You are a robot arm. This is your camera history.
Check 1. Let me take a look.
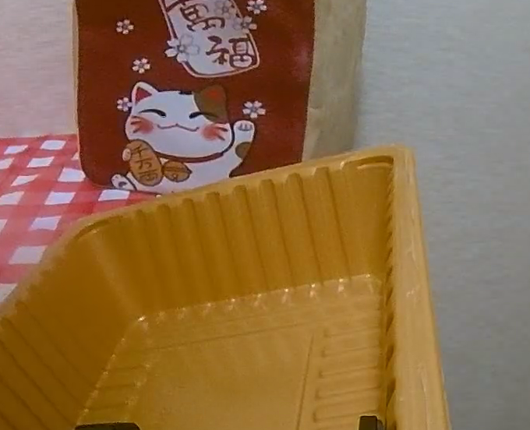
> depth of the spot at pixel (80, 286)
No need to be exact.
13 inches
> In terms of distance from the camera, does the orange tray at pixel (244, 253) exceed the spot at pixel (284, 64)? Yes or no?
no
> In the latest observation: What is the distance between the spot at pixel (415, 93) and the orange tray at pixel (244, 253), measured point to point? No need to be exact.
19 inches
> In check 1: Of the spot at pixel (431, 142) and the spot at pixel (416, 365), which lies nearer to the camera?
the spot at pixel (416, 365)
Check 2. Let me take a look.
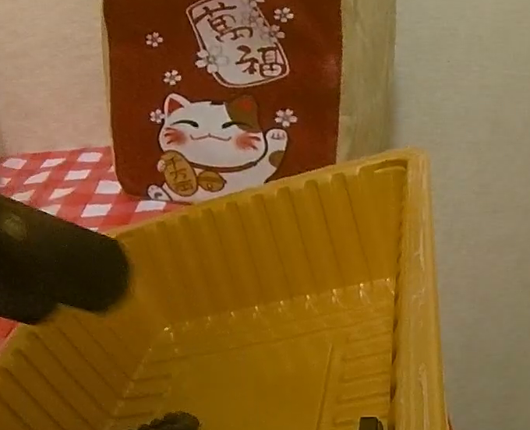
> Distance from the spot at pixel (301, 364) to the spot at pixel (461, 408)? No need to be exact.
31 inches
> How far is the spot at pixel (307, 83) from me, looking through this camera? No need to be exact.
18 inches
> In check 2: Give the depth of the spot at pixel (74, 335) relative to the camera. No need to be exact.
11 inches
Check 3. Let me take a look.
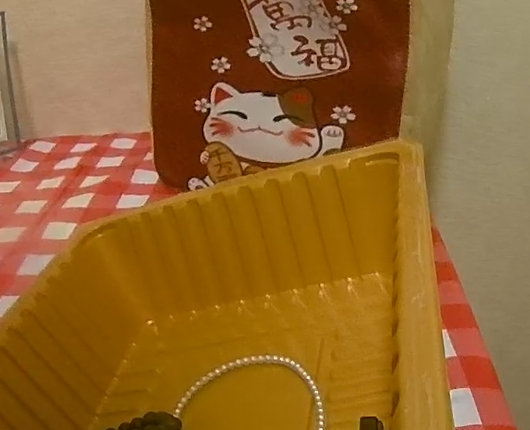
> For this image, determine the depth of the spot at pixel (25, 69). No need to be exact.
27 inches
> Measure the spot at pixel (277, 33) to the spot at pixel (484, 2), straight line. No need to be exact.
12 inches
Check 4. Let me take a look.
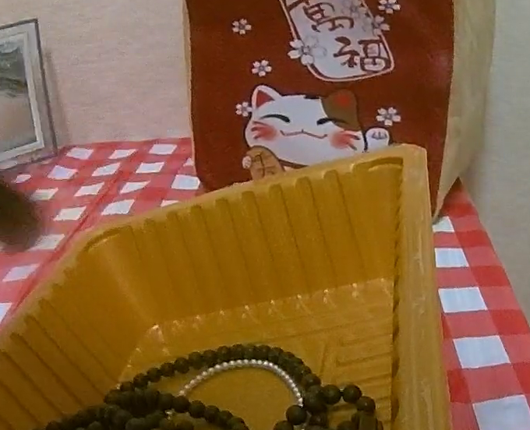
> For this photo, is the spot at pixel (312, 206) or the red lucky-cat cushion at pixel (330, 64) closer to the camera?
the spot at pixel (312, 206)
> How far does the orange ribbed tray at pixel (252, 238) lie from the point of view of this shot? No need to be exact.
11 inches
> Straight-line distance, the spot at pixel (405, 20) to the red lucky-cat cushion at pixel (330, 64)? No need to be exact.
3 inches
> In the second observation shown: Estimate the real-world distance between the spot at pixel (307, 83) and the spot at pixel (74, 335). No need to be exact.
11 inches
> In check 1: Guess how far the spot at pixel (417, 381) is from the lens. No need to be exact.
4 inches
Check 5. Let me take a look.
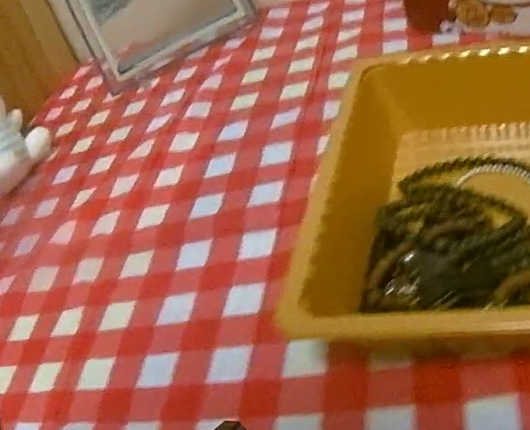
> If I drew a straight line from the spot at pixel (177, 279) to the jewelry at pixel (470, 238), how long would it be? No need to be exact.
9 inches
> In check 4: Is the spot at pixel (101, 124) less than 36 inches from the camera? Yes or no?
yes
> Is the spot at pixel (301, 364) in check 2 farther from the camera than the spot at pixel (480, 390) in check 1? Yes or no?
no
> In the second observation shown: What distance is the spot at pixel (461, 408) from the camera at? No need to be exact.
36 inches
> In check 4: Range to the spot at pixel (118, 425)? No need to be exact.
8 inches
